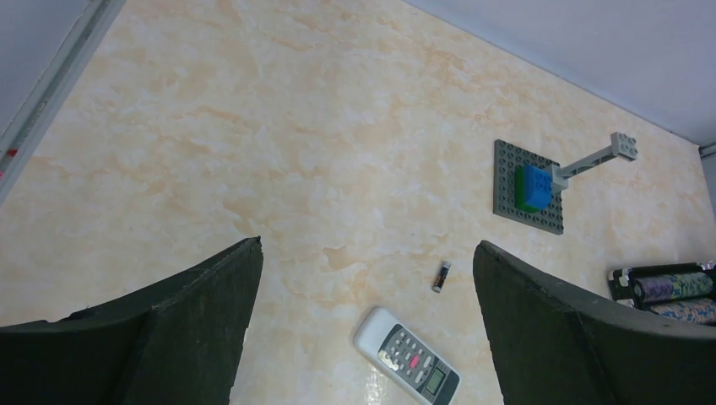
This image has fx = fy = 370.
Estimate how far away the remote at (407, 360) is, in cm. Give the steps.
Physical span ≈ 5.2 cm
Opposite edges: (392, 378), (423, 342)
Span in pixels = √((423 − 392)² + (378 − 342)²) = 48 px
Distance = focal length × physical span ÷ span in pixels = 370 × 5.2 ÷ 48 = 40.1 cm
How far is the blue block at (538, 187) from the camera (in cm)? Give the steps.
Physical span ≈ 6.0 cm
Opposite edges: (538, 168), (538, 209)
Span in pixels = 209 − 168 = 41 px
Distance = focal length × physical span ÷ span in pixels = 370 × 6.0 ÷ 41 = 54.1 cm
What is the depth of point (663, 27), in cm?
60.9
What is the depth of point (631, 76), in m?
0.71
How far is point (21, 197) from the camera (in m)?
0.34
